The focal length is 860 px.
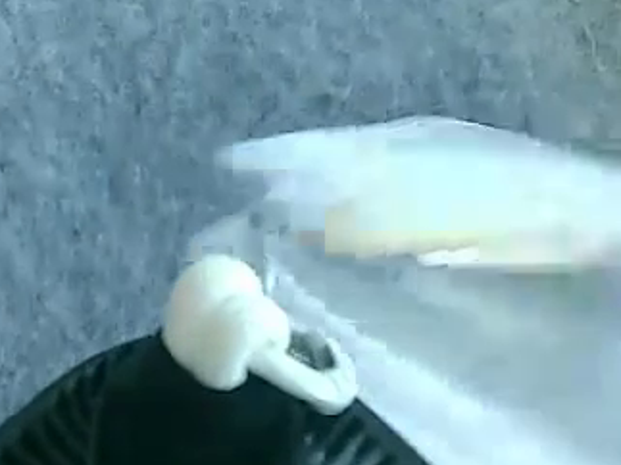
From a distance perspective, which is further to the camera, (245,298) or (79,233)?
(79,233)

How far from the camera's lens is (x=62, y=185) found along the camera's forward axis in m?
0.255

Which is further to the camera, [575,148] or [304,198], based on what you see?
[575,148]

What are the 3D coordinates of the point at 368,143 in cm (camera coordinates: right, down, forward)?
(2.0, -3.1, 30.1)

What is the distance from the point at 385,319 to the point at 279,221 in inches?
1.77

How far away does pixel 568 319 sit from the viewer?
0.294 metres

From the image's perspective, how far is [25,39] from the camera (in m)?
0.264

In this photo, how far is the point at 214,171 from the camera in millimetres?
277

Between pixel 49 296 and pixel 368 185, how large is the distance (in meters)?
0.108

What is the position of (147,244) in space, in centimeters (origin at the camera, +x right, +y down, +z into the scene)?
(-5.0, 0.4, 26.1)

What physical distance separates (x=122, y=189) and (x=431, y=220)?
9.9cm

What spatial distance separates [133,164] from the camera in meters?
0.267

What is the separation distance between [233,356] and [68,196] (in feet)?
0.545

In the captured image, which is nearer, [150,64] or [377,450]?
[377,450]

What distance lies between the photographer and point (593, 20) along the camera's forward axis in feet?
1.206

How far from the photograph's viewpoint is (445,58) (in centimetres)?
32.9

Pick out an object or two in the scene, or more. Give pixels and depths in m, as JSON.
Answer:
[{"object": "pouch", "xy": [577, 318], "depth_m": 0.296}]

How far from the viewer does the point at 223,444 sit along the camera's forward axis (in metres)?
0.106
